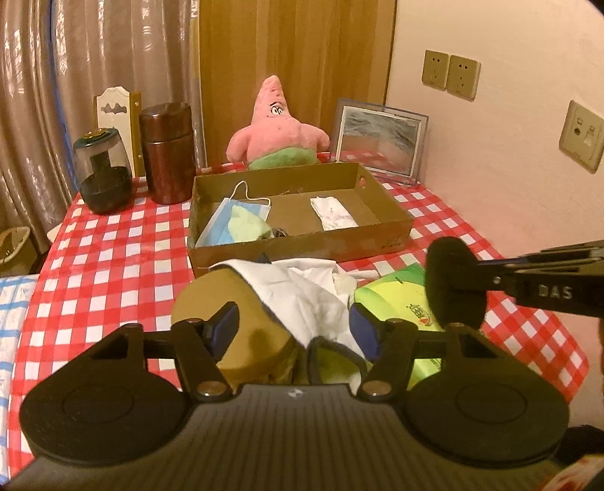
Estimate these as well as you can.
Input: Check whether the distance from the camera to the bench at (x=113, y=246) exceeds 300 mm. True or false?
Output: True
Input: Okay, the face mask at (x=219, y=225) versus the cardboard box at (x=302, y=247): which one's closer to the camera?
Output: cardboard box
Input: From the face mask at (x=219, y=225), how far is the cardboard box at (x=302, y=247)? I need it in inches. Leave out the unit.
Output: 6.5
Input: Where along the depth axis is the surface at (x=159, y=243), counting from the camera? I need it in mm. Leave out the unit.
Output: 447
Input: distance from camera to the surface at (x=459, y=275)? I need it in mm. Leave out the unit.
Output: 191
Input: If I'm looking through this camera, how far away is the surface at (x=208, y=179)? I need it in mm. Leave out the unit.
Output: 510
